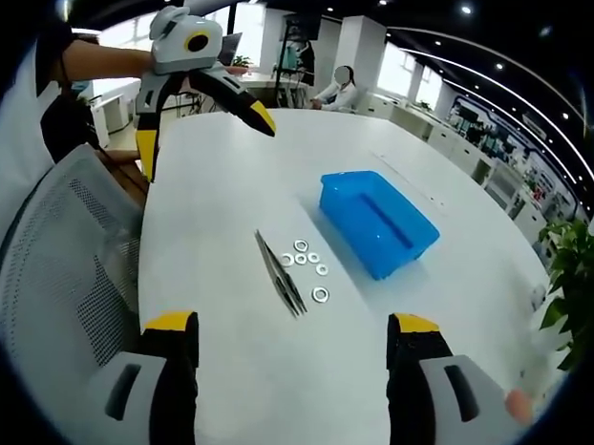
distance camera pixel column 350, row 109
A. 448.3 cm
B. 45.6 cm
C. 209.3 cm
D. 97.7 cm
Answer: C.
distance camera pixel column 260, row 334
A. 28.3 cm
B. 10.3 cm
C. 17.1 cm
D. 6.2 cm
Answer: C.
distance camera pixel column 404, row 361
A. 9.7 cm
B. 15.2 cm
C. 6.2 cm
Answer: C.
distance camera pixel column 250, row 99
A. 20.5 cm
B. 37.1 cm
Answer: A.
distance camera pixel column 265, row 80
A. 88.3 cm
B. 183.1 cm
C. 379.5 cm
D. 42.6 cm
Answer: B.
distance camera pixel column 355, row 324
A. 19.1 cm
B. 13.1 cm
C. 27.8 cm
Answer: A.
